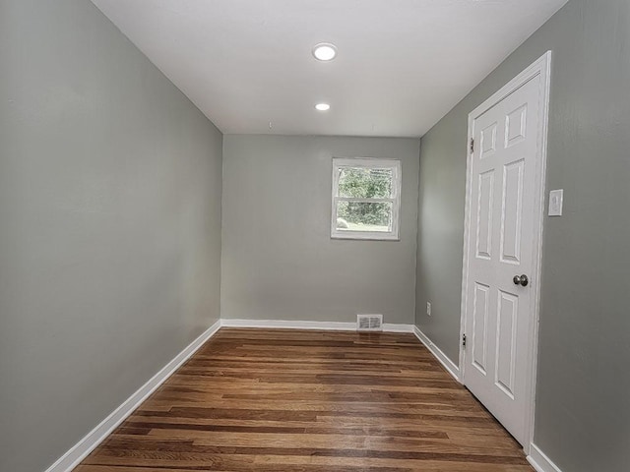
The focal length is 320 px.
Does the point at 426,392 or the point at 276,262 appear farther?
the point at 276,262

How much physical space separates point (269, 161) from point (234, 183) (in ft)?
1.63

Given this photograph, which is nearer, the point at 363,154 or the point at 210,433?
the point at 210,433

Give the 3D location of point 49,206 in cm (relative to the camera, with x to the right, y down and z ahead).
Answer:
(-117, -13, 142)

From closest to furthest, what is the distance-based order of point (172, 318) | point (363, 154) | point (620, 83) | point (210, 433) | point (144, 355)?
point (620, 83)
point (210, 433)
point (144, 355)
point (172, 318)
point (363, 154)

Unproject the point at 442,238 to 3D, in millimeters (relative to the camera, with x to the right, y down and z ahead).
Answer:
(1226, 24, 3090)

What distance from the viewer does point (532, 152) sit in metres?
1.77

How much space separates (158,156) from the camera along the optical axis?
2.37 meters

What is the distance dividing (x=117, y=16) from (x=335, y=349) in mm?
3079

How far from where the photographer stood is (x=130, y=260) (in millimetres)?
2035

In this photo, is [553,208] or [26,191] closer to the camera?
[26,191]

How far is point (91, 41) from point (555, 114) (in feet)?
7.83

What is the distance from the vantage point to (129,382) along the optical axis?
2062mm

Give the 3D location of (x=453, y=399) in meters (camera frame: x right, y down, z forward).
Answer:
(1.00, 1.18, 2.32)

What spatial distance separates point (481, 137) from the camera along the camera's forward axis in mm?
2334

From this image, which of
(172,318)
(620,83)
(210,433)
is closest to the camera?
(620,83)

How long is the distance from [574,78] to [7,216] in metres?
2.48

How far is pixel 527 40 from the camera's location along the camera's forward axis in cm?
184

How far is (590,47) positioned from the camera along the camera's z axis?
140cm

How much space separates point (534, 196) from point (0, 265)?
2.46 metres

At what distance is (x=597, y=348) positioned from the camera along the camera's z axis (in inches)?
52.5

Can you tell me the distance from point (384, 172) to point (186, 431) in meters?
3.24

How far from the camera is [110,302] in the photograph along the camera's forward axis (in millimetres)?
1845
